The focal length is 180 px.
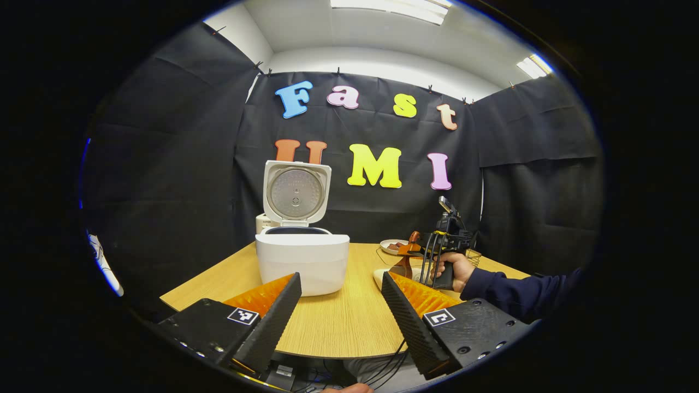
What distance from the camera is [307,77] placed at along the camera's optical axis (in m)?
0.943

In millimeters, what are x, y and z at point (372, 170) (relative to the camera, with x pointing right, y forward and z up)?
(139, 1021, 201)

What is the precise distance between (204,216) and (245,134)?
63.0 centimetres

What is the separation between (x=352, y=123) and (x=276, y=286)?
1.089 meters

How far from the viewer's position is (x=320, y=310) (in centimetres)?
31.7

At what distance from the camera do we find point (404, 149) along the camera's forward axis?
1026mm

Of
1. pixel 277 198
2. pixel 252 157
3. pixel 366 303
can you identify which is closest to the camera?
pixel 366 303

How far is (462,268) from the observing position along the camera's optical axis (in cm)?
28.7

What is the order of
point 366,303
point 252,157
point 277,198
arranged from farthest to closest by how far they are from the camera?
point 252,157 > point 277,198 > point 366,303

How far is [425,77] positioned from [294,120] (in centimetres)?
117.5

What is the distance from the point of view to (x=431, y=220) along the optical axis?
1.047 meters

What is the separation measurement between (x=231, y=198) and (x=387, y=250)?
93.4 cm

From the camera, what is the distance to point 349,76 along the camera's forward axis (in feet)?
3.213

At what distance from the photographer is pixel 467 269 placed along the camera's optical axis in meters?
0.278

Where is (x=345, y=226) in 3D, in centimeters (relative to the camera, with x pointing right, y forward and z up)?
(-2.3, 100.7, -17.7)

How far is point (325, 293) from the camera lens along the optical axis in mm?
379

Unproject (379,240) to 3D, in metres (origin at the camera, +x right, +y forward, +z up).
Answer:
(0.183, 1.029, -0.287)

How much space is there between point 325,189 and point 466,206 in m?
0.955

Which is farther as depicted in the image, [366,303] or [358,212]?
[358,212]

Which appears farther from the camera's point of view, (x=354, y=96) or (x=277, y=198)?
(x=354, y=96)

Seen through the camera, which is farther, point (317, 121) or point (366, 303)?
point (317, 121)

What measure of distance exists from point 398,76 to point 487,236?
1501 millimetres

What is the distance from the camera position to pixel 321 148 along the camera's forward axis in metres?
0.989
